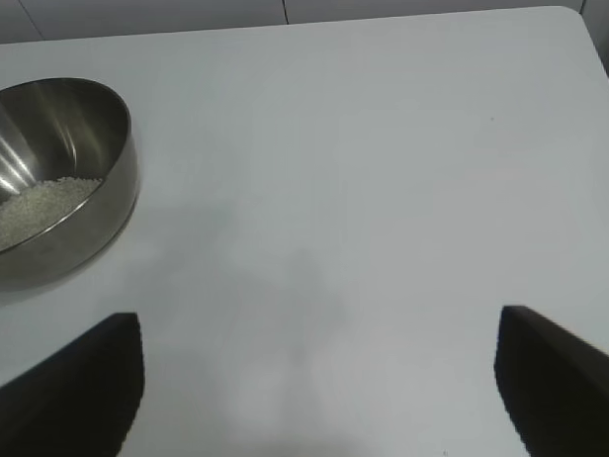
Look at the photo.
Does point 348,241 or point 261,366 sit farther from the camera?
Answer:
point 348,241
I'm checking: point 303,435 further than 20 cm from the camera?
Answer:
yes
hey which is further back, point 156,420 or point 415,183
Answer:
point 415,183
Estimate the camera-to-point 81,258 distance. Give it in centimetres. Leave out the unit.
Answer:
41.4
